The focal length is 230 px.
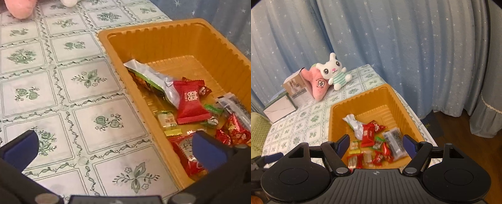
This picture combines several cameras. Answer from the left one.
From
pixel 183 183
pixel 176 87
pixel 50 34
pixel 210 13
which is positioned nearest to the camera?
pixel 183 183

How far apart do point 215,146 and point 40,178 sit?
0.698 ft

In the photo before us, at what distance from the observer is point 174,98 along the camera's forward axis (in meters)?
0.329

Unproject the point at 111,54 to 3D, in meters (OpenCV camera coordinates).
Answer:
(-0.019, -0.065, 0.314)

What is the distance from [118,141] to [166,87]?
0.106 meters

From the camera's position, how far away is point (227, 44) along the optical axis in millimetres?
365

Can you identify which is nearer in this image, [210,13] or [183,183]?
[183,183]

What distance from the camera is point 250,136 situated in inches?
11.45

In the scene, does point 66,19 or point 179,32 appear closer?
point 179,32

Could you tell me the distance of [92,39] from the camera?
1.421ft

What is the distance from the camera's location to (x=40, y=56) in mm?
385

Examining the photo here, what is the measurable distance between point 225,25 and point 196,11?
0.813 ft

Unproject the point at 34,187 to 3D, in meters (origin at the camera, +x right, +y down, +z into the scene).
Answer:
(-0.029, 0.028, 0.067)

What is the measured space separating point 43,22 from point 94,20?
4.36 inches

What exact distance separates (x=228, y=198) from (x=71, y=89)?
0.311m

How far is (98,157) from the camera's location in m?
0.281

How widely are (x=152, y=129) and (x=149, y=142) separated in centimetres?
6.6

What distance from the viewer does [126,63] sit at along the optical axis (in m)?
0.367

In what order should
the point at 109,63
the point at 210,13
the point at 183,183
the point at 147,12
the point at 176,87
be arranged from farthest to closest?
the point at 210,13, the point at 147,12, the point at 109,63, the point at 176,87, the point at 183,183

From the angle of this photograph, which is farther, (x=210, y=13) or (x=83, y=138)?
(x=210, y=13)

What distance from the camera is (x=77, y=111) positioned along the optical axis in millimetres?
324

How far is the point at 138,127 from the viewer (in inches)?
12.49

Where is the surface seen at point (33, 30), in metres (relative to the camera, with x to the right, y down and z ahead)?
(-0.186, -0.142, 0.435)
